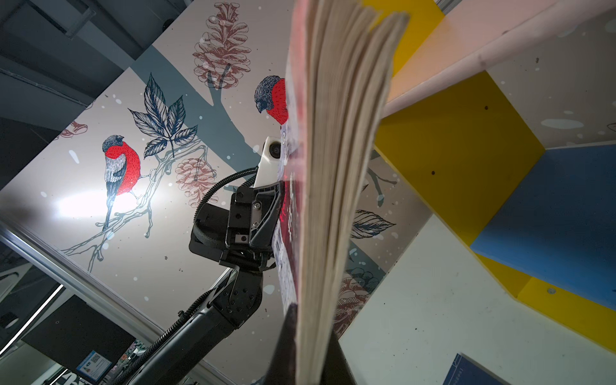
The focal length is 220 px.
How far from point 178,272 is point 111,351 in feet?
1.043

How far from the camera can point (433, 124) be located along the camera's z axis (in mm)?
328

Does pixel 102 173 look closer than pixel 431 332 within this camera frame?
No

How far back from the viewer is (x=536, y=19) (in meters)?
0.095

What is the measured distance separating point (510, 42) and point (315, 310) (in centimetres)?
14.7

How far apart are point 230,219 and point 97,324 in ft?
2.444

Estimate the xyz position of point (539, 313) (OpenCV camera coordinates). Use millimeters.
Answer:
(372, 186, 345)

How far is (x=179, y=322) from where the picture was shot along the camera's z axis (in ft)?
1.051

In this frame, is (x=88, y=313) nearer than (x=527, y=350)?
No

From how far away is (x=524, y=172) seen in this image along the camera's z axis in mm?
355

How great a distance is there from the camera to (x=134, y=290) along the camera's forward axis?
61.5 cm

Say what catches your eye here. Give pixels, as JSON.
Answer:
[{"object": "slightly fanned pages", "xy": [340, 167]}]

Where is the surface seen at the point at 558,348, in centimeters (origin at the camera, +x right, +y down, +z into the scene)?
(35.6, 21.1, 30.7)

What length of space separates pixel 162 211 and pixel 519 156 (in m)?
0.818

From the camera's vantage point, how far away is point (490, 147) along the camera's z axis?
34.2 cm

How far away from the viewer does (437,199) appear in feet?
1.109

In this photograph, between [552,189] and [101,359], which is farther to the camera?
[101,359]

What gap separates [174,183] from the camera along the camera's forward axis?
62.9 cm
